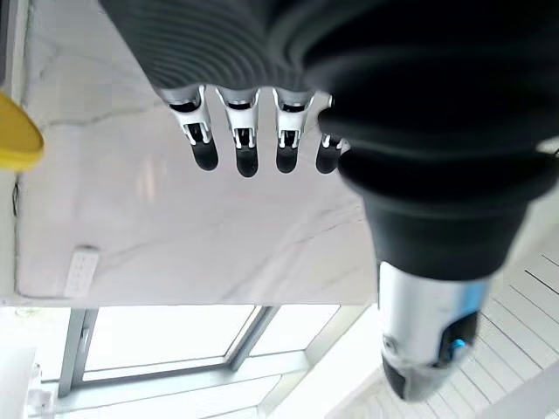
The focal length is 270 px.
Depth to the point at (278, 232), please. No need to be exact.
~1090 millimetres
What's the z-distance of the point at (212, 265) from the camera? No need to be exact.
~1084 millimetres
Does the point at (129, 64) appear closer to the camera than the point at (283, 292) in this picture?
yep
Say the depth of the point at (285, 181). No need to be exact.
~955 millimetres
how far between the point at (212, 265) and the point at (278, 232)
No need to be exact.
~293 millimetres
